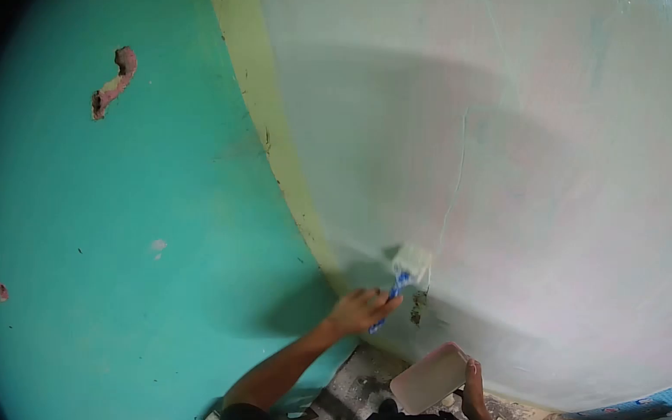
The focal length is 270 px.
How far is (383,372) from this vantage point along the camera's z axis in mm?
1360

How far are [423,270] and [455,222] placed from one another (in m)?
0.128

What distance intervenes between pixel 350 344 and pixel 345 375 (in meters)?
0.207

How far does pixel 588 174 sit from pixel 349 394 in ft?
5.277

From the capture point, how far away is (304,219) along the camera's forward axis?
0.683 metres

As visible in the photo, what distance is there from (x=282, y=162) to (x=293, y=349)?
37.6 centimetres

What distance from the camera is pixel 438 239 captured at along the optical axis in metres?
0.430

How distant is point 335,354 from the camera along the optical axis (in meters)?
1.327

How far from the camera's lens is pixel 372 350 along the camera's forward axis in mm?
1451

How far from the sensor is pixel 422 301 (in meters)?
0.642

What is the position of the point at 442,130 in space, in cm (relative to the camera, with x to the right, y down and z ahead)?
(12.2, -9.6, 28.8)

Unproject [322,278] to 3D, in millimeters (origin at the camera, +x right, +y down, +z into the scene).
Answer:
(-50, 239, 927)

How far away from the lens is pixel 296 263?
76.7 cm

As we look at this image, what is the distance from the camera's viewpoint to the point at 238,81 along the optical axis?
0.430 m

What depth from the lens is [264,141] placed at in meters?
0.512

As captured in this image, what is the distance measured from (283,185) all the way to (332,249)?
0.230 m

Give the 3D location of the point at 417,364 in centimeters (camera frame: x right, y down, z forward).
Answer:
(17.5, 34.7, 50.9)
